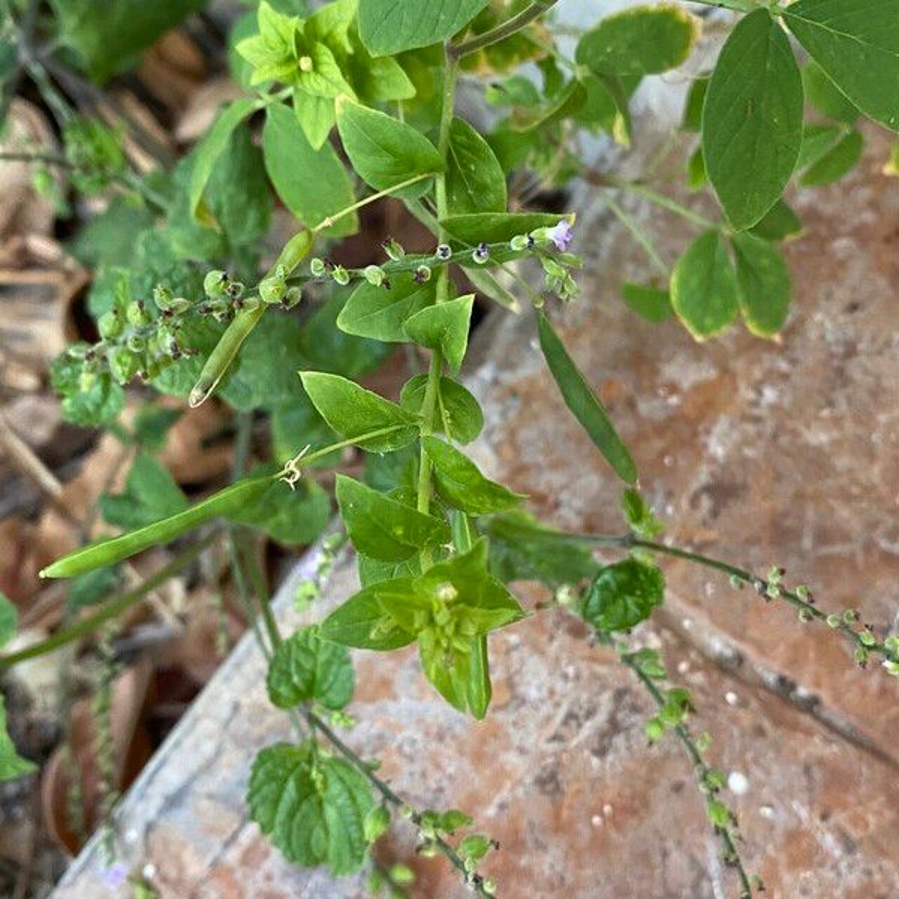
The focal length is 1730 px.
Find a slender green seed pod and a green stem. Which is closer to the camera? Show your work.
Slender green seed pod: at (161, 529), depth ≈ 29.7 cm
Green stem: at (439, 298), depth ≈ 32.8 cm
Compare the depths: 29.7 < 32.8
Answer: slender green seed pod
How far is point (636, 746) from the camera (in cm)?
40.9
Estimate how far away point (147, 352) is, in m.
0.336
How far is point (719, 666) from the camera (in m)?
0.413
